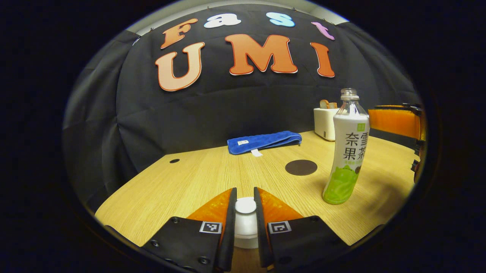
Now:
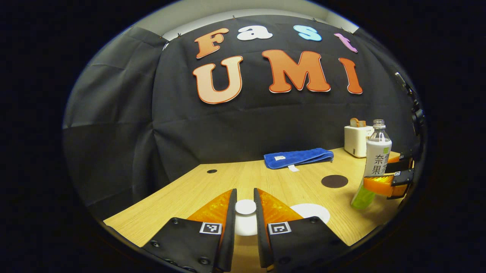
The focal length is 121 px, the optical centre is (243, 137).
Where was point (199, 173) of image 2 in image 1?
[162, 164]
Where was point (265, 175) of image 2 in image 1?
[225, 161]
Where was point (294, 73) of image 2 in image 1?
[258, 55]
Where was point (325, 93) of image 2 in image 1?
[291, 74]
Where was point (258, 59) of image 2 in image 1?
[221, 44]
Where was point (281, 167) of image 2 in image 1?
[244, 152]
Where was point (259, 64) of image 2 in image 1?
[222, 49]
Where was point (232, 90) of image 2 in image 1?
[192, 75]
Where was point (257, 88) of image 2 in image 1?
[217, 72]
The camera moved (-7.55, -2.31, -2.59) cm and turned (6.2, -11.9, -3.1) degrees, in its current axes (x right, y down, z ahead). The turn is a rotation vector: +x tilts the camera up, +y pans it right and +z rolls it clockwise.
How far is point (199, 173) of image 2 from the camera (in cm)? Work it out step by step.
In image 1: (162, 164)
Lens distortion: too large to triangulate
Depth ≈ 59.9 cm
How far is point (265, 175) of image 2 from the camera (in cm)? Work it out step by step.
In image 1: (225, 161)
Lens distortion: too large to triangulate
Depth ≈ 50.4 cm
